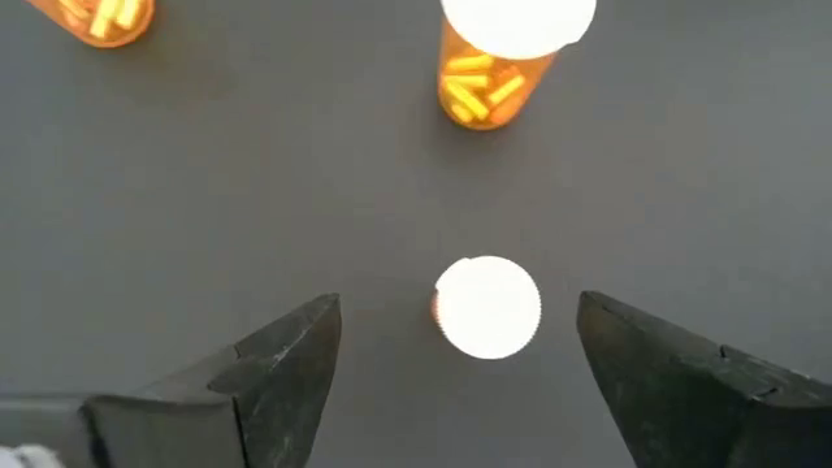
Input: Report the small orange bottle near (503, 37)'s offset above or below the gripper's aim line in the gripper frame. [metres]
Output: 0.067 m up
Input: Please estimate how far the small orange bottle near (503, 37) lies ahead of the gripper tips along its pointing axis. [metres]
Output: approximately 0.037 m
Input: please estimate depth for the white cap near (486, 306)
[metres]
Output: approximately 0.108 m
Input: For the fingers to point straight at the white cap near (486, 306), how much horizontal and vertical travel is needed (metres)?
Output: 0.007 m to the right; 0.001 m up
